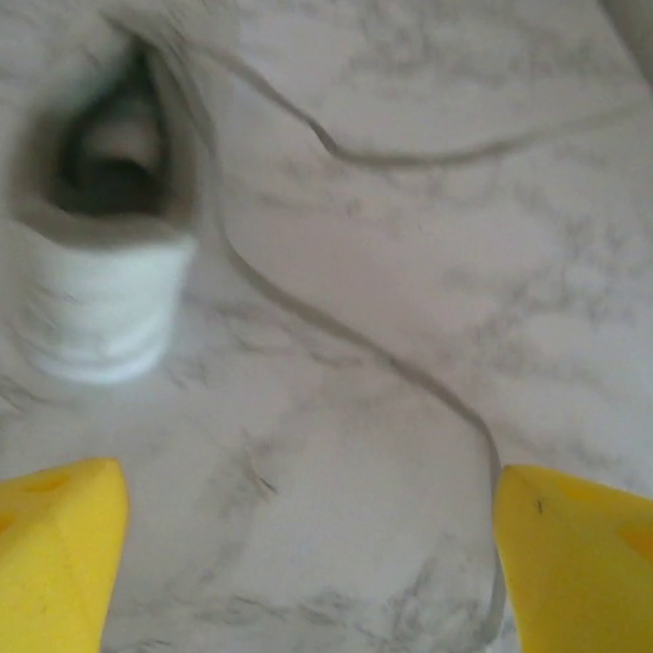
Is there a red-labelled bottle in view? No, there is no red-labelled bottle in view.
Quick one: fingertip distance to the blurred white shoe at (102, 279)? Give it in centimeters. 10.2 cm
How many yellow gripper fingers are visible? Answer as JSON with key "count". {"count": 2}
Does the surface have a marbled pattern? Yes, grey marbling on white.
